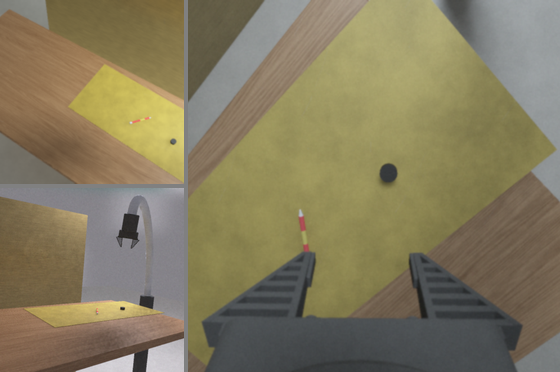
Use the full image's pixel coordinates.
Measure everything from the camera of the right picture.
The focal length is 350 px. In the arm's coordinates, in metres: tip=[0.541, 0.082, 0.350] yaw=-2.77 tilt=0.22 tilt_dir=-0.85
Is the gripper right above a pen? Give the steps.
Pen: at (303, 231)
Where the gripper would land: (380, 154)
Offset right in the image ≈ -0.106 m
Offset up in the image ≈ -0.112 m
Image right, in the arm's axes = (cos(yaw), sin(yaw)) = (cos(-2.77), sin(-2.77)) = (-0.932, -0.363)
Image up, in the arm's axes = (-sin(yaw), cos(yaw)) = (0.363, -0.932)
Move = offset right × image right + offset up × image up = -0.106 × (-0.932, -0.363) + (-0.112) × (0.363, -0.932) = (0.058, 0.143) m
New position = tip + move = (0.541, 0.082) + (0.058, 0.143) = (0.599, 0.225) m
Distance to move = √(0.058² + 0.143²) = 0.154 m
Lined up (within 0.02 m)? 0.154 ≥ 0.02, so no
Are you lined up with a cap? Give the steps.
Cap: at (388, 172)
Where the gripper would land: (380, 154)
Offset right in the image ≈ 0.012 m
Offset up in the image ≈ -0.023 m
Image right, in the arm's axes = (cos(yaw), sin(yaw)) = (cos(-2.77), sin(-2.77)) = (-0.932, -0.363)
Image up, in the arm's axes = (-sin(yaw), cos(yaw)) = (0.363, -0.932)
Move = offset right × image right + offset up × image up = 0.012 × (-0.932, -0.363) + (-0.023) × (0.363, -0.932) = (-0.020, 0.017) m
New position = tip + move = (0.541, 0.082) + (-0.020, 0.017) = (0.521, 0.099) m
Distance to move = √((-0.020)² + 0.017²) = 0.026 m
Lined up (within 0.02 m)? 0.026 ≥ 0.02, so no
